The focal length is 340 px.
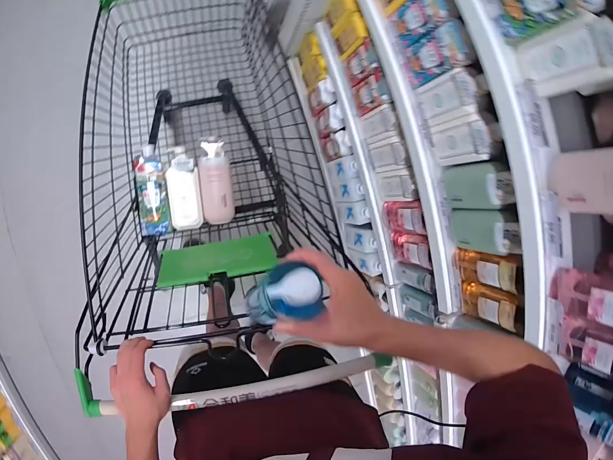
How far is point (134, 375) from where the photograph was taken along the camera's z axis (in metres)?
0.412

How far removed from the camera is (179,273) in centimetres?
67.4

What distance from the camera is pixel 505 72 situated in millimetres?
394

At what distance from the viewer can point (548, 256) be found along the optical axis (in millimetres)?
443

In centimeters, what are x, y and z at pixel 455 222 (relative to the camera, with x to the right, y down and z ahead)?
(32.1, -1.4, 67.8)

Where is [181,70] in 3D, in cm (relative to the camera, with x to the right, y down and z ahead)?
(-34.9, -45.3, 84.0)

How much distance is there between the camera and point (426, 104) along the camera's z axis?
25.13 inches

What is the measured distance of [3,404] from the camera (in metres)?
0.952

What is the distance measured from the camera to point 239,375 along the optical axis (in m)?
0.699

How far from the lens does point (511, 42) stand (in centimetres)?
38.6

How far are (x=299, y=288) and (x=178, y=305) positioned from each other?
2.794 feet

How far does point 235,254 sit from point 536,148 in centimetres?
60.7

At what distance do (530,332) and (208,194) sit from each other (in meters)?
0.815

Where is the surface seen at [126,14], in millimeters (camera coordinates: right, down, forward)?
(-428, -526, 616)

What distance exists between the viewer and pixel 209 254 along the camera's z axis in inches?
28.38

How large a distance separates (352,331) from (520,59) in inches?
18.03
